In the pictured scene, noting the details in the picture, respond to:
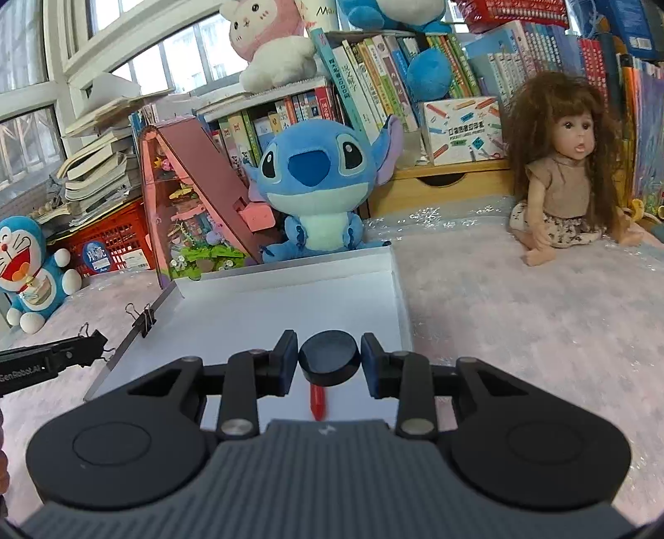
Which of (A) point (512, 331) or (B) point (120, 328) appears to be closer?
(A) point (512, 331)

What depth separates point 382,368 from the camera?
0.094m

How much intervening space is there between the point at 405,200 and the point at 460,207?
0.084m

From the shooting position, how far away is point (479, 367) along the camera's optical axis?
0.262ft

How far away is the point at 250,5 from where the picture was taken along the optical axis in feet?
1.321

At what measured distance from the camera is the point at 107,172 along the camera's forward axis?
17.08 inches

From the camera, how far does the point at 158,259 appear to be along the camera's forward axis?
41.9cm

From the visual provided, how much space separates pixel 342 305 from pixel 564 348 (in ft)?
0.743

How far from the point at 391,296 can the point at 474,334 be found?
0.328ft

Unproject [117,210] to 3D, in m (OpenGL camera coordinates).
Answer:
(-0.379, 0.096, -0.458)

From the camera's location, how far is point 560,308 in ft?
0.785

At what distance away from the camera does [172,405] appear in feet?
0.194

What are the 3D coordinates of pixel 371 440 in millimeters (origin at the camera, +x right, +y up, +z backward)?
(8, -34, -52)

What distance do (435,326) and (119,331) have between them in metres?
0.415

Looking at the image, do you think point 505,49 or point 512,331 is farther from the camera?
point 505,49

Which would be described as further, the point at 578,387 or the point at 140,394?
the point at 578,387

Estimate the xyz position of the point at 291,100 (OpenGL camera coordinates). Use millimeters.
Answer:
(-56, 252, -430)

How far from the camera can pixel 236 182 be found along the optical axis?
0.437m

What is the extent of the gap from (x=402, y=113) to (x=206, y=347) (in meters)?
0.439

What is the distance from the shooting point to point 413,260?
14.69 inches

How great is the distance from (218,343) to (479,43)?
1.987ft

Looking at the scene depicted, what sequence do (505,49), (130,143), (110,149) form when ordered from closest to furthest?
(505,49) < (110,149) < (130,143)

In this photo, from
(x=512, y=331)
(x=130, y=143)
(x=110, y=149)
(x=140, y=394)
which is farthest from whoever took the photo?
(x=130, y=143)
